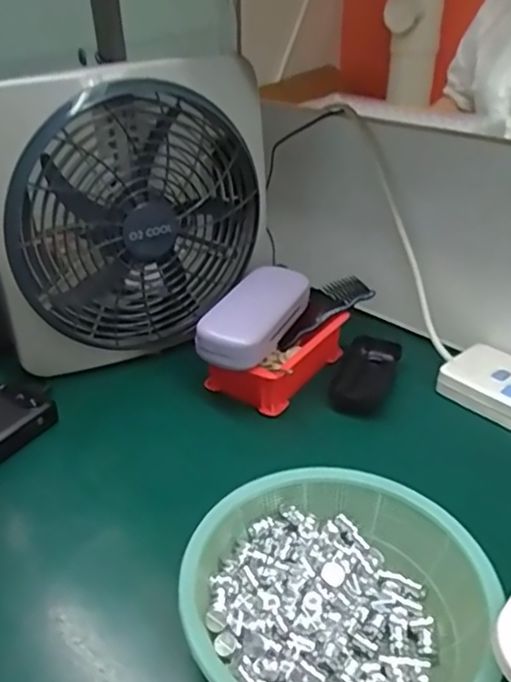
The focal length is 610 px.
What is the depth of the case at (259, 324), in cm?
61.7
